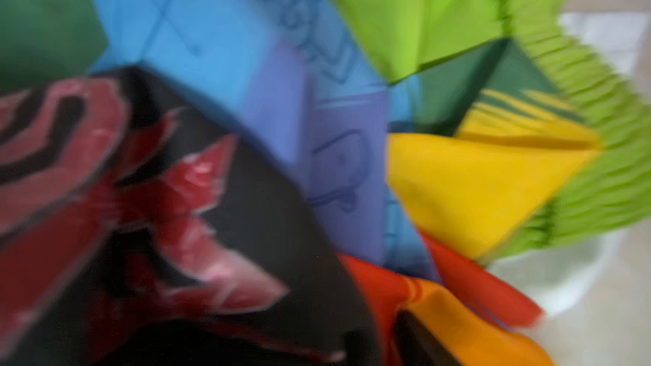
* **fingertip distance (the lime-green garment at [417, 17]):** 110 mm
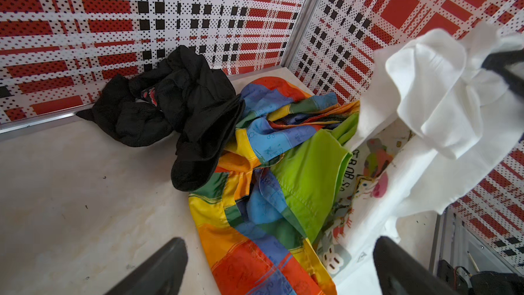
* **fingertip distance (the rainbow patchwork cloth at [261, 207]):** 252 mm
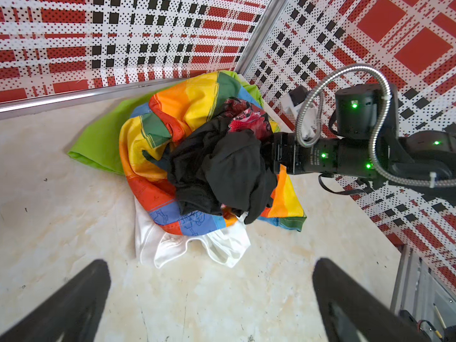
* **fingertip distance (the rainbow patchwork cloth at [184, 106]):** 314 mm
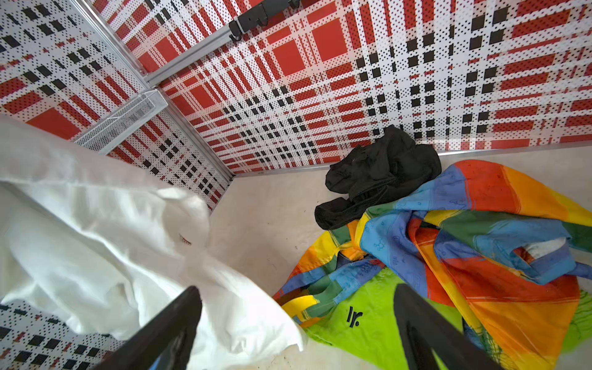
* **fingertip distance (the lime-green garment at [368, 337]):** 329 mm
